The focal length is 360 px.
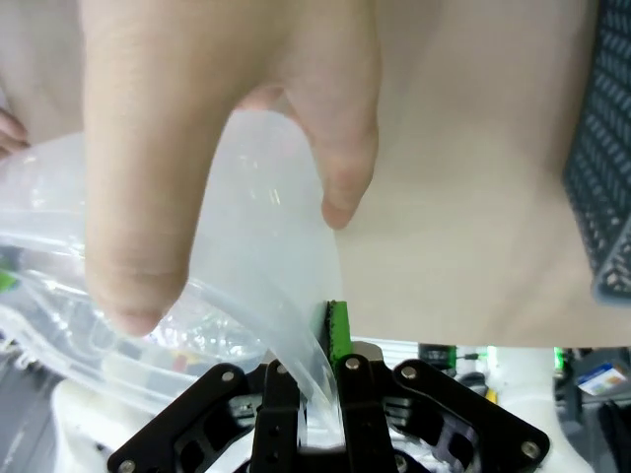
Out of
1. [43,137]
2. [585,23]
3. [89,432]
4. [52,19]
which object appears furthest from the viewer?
[89,432]

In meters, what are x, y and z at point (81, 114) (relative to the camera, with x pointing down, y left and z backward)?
(-0.153, 0.276, -0.339)

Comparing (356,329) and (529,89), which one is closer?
(529,89)

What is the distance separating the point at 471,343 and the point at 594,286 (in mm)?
290

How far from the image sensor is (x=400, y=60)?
0.243 metres

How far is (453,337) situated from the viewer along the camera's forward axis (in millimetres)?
459

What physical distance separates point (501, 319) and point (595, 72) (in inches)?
12.66

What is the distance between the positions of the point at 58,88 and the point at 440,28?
0.407 m

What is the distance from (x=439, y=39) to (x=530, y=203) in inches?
6.87

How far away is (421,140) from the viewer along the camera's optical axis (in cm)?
28.5

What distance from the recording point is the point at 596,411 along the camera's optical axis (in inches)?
67.04

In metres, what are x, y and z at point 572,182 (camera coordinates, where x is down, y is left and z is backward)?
(-0.052, -0.218, -0.247)

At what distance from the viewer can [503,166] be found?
280 millimetres

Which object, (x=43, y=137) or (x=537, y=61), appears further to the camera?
(x=43, y=137)

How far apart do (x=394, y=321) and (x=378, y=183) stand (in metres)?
0.215

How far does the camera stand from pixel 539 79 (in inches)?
8.66

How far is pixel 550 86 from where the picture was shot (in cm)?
22.0

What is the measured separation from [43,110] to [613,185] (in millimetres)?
590

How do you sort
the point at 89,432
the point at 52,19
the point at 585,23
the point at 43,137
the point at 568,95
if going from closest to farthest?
the point at 585,23 < the point at 568,95 < the point at 52,19 < the point at 43,137 < the point at 89,432

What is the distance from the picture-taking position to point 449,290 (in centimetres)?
39.7

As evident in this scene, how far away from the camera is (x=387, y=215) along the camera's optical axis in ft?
1.135

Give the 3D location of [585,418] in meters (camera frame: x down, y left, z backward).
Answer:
(1.164, -1.802, -1.694)

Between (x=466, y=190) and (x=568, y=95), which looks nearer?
(x=568, y=95)
